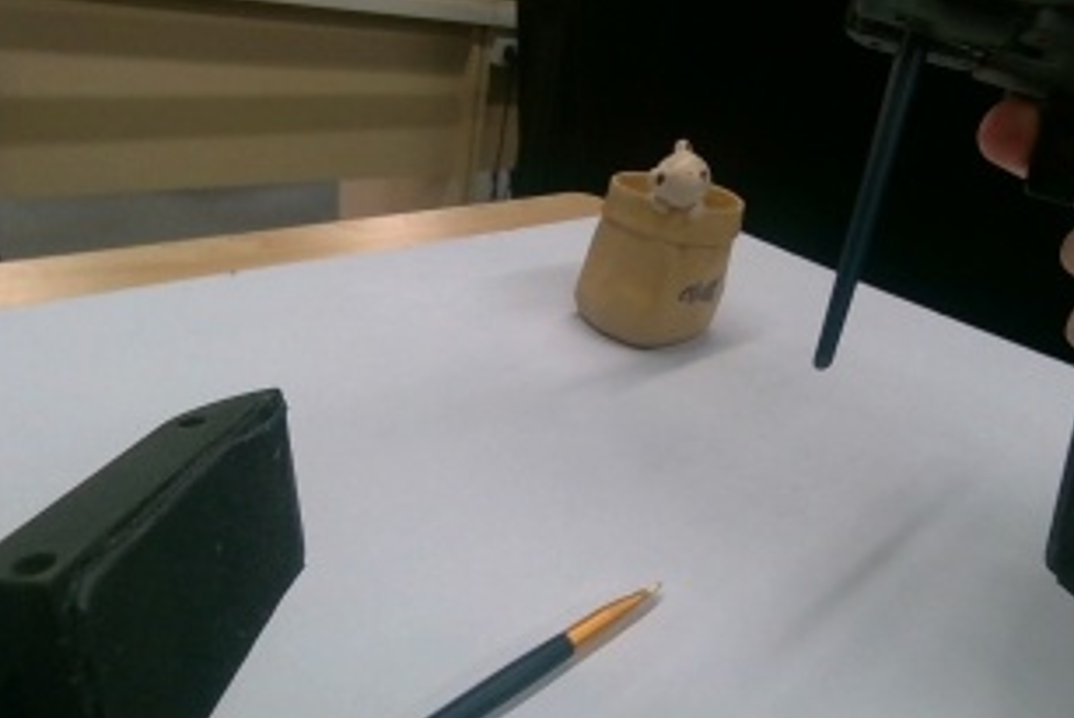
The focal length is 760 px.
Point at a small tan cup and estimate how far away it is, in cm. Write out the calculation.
Position in the image: (648, 292)
Opposite edges: (634, 345), (671, 210)
Apparent size = √((671 - 634)² + (345 - 210)²) = 140 px
True size ≈ 7.2 cm
Depth = focal length · true size / apparent size = 760 · 7.2 / 140 = 39.1 cm
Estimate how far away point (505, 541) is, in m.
0.262
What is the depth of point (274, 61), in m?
1.494
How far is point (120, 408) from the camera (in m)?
0.285
